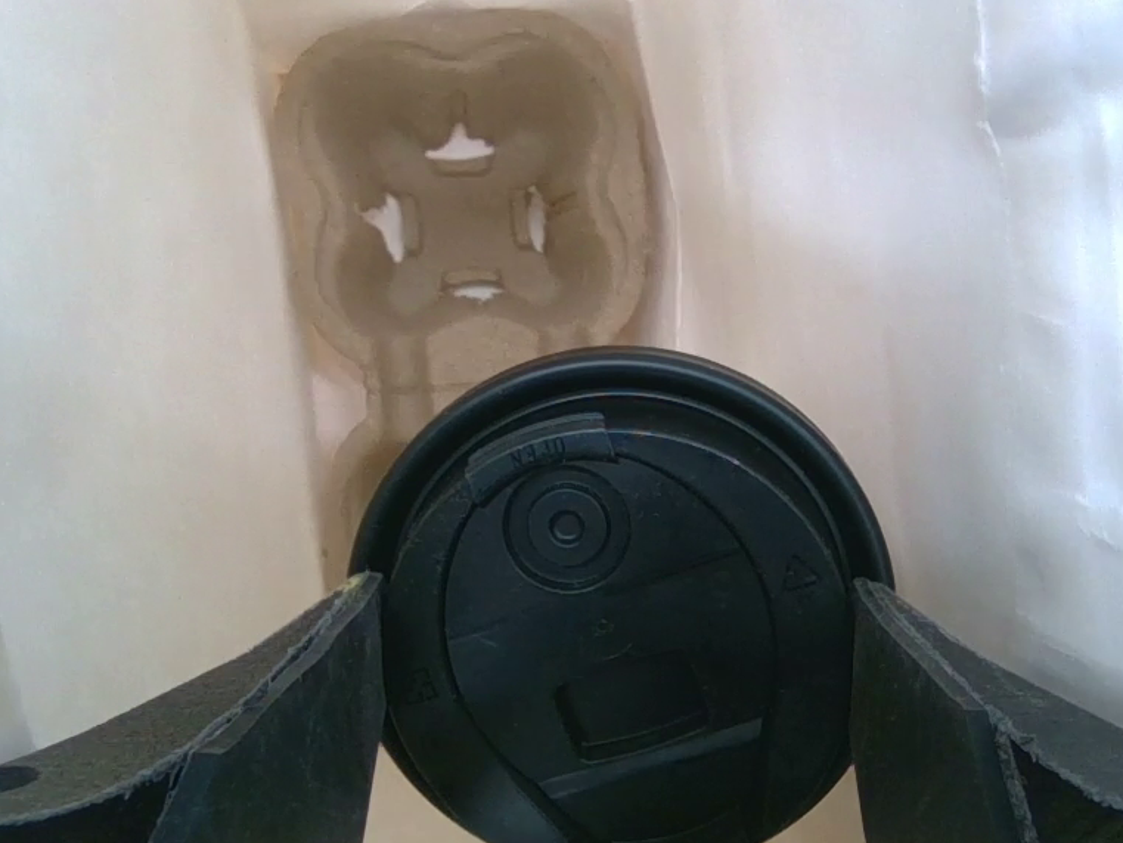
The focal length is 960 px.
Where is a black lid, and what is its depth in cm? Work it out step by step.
Pixel: (617, 535)
Edges: (355, 553), (849, 669)
Size in the image = √((849 - 355)² + (669 - 553)²) = 507 px
Real size ≈ 7.5 cm
Depth = focal length × real size / size in the image = 960 × 7.5 / 507 = 14.2 cm
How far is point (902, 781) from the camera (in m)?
0.119
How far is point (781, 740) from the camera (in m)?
0.140
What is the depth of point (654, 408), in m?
0.141
